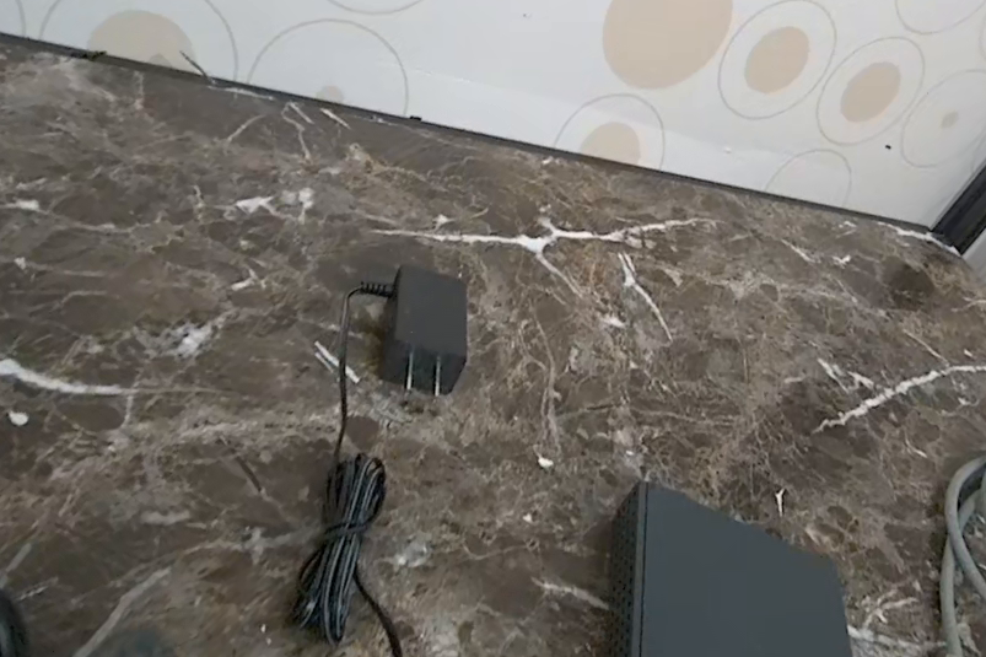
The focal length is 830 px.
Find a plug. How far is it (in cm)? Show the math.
Pixel: (430, 296)
Endpoints: (419, 389), (436, 273)
Size in pixels = √((436 − 419)² + (389 − 273)²) = 117 px
Physical size ≈ 5.3 cm
Distance from the camera = focal length × physical size ÷ size in pixels = 830 × 5.3 ÷ 117 = 37.6 cm
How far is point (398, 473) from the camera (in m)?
0.342
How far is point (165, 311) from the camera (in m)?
0.349
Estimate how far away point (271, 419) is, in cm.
33.5
